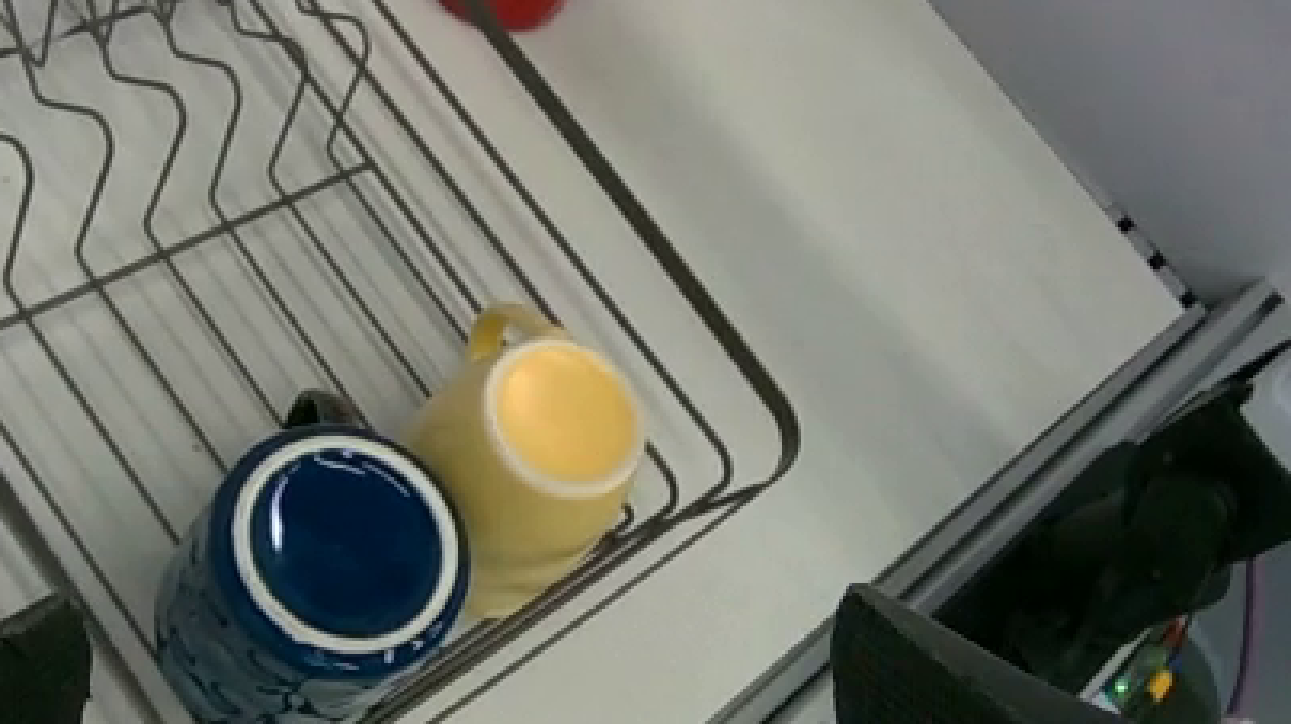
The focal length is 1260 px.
Operator: Is the blue mug at (312, 584) too wide to fit between the fingers when they open to 0.13 metres? Yes or no?
Robot: No.
Operator: Is the blue mug at (312, 584) at a smaller or larger distance from the camera than the rack at (200, 200)? Say closer or farther.
Robot: Closer.
Operator: Which side of the image would the yellow mug at (533, 437) move toward on its way to the blue mug at (312, 584), the left or the right?
Robot: Left.
Operator: Measured against the yellow mug at (533, 437), does the rack at (200, 200) sit left or right in the frame?
Robot: Left.
